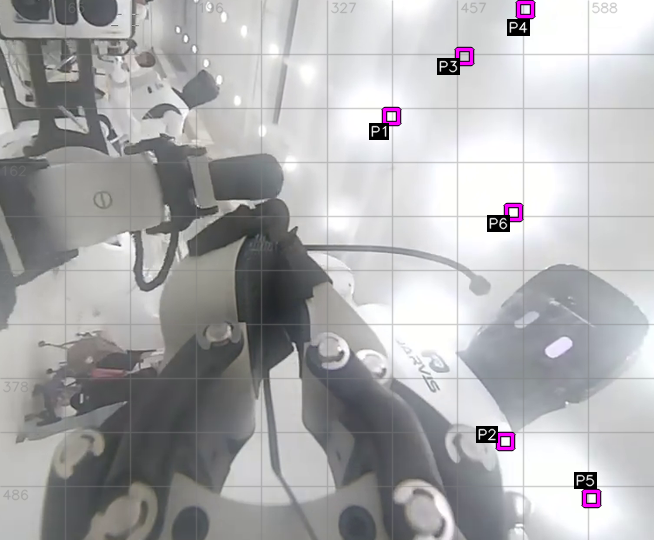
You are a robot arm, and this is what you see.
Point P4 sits 3.21 meters from the camera.
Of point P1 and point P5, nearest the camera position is point P5.
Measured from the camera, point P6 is 3.49 meters away.
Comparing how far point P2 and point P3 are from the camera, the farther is point P3.
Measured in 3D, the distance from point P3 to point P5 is 3.75 meters.
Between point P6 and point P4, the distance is 1.63 meters.
